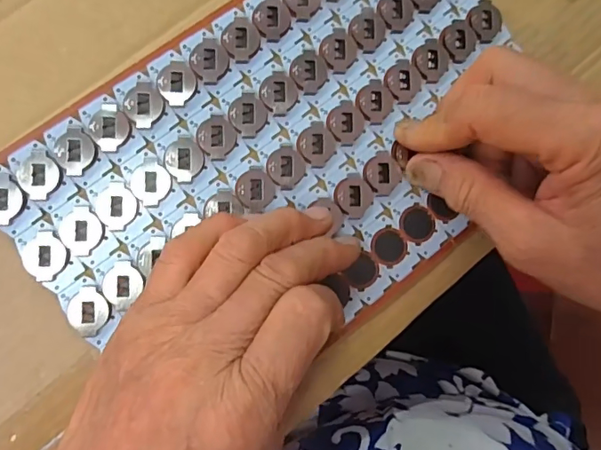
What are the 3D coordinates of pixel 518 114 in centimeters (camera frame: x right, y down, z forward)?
(8.2, -4.2, 19.2)

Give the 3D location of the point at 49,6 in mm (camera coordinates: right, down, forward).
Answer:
(-114, -99, 218)

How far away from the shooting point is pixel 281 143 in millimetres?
234

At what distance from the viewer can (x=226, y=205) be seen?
0.743 feet

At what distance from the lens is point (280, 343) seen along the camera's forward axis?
0.174 meters

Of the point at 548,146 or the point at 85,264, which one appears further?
the point at 85,264

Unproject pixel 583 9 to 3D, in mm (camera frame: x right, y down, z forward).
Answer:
(149, -115, 268)

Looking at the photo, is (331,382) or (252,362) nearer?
(252,362)

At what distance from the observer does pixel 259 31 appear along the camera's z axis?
228mm

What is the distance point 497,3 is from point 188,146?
17.5 centimetres

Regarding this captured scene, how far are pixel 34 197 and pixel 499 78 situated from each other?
0.205 metres

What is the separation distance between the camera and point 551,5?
265mm

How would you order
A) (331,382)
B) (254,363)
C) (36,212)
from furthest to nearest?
(331,382)
(36,212)
(254,363)

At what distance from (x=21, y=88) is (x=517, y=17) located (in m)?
0.245

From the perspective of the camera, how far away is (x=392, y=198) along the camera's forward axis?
244 millimetres

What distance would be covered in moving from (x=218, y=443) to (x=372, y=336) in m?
0.105

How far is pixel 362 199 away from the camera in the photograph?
9.34 inches

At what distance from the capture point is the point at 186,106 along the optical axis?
0.223m

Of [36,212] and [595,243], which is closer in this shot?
[595,243]

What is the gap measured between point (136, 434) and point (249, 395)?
0.143 feet

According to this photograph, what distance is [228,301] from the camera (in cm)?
18.6

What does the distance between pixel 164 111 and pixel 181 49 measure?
0.100ft

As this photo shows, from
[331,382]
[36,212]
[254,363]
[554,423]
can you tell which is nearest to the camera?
[254,363]
